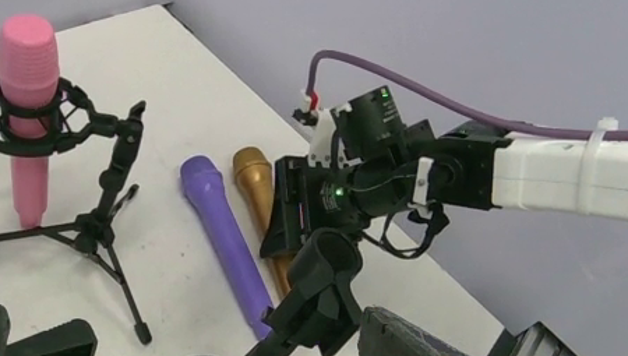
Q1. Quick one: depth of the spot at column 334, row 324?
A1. 40.1 cm

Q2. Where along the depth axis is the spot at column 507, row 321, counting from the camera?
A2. 91.8 cm

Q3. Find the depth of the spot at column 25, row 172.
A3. 49.2 cm

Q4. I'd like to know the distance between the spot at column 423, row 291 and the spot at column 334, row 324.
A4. 44.7 cm

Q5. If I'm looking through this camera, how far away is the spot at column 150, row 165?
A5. 73.1 cm

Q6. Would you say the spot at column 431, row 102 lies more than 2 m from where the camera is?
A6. No

